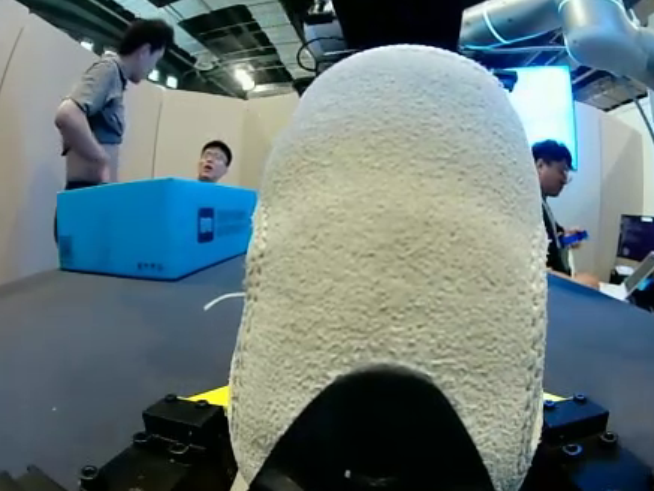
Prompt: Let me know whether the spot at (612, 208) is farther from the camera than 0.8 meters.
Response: yes

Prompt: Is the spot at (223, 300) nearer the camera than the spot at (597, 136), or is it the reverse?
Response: It's the spot at (223, 300).

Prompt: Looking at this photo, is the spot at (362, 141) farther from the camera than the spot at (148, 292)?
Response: no

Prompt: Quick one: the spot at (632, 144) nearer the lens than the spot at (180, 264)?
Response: no

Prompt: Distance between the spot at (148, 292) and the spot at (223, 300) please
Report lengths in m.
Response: Around 0.109 meters, point to point.

